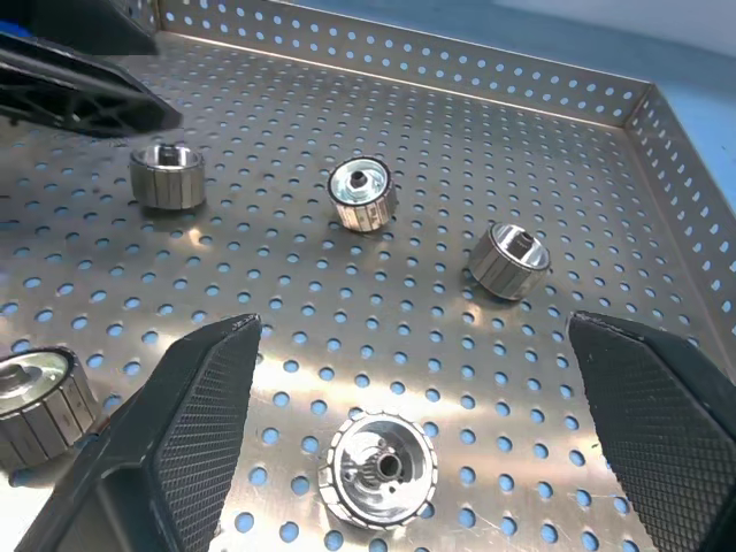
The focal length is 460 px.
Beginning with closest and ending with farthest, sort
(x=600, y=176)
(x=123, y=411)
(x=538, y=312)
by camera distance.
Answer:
(x=123, y=411)
(x=538, y=312)
(x=600, y=176)

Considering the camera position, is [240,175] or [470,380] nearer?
[470,380]

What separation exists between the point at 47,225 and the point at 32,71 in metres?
0.091

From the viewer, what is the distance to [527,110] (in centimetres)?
38.8

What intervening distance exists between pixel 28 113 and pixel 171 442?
0.168 m

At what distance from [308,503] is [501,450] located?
0.081 m

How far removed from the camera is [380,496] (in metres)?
0.148

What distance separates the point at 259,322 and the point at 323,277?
130 millimetres

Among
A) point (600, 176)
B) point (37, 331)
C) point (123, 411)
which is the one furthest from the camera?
point (600, 176)

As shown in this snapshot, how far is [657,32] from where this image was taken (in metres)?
0.591

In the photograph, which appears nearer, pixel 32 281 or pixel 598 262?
pixel 32 281

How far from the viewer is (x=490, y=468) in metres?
0.179

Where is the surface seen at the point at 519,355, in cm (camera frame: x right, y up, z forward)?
(7.6, -3.9, 21.6)

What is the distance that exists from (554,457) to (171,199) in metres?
0.219

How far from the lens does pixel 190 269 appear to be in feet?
0.720

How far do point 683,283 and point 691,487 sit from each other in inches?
10.33

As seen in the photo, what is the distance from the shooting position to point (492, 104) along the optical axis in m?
0.382

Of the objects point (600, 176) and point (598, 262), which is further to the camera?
point (600, 176)

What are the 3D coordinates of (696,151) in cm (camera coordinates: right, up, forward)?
(23.0, 8.5, 30.4)

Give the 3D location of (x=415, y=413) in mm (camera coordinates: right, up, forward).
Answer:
(23, -58, 188)

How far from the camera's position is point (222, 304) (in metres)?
0.210

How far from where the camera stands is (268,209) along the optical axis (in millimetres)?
255

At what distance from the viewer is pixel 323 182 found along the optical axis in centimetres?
27.8
